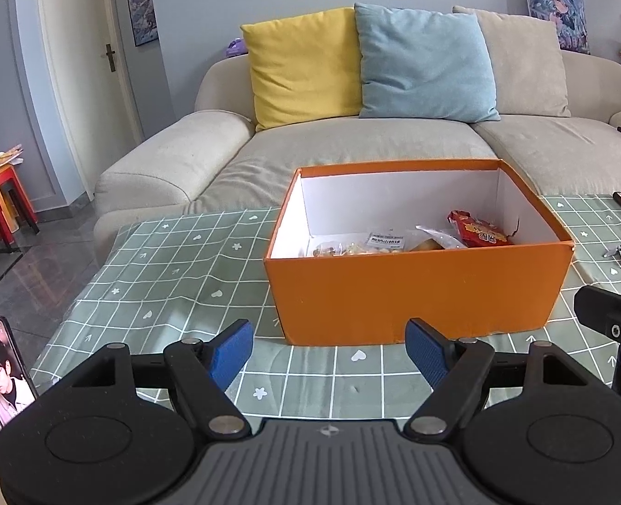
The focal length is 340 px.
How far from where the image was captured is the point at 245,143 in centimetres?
108.5

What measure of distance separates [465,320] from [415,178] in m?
0.217

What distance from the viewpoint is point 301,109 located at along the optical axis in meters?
1.050

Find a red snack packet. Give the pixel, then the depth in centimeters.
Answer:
(479,233), 38.7 centimeters

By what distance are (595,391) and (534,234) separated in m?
0.339

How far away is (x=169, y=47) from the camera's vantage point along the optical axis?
1288 millimetres

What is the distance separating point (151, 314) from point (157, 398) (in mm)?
150

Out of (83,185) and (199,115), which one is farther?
(83,185)

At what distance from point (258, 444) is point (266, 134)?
1.044 metres

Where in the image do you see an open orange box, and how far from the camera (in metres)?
[415, 290], 0.292 metres

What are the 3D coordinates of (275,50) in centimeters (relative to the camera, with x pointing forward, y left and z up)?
(99.7, 12.5, 66.4)

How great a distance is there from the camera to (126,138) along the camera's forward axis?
2452 mm

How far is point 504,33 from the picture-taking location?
86.4cm

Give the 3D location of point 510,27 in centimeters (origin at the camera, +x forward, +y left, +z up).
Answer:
(85.7, -68.9, 78.7)

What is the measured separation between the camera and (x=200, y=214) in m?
0.648

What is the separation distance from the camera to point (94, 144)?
2065 millimetres

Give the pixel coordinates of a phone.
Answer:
(0,371)

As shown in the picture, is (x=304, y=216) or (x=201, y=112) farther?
(x=201, y=112)

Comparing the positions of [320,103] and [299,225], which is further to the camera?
[320,103]

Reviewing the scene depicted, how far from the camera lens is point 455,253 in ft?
0.868
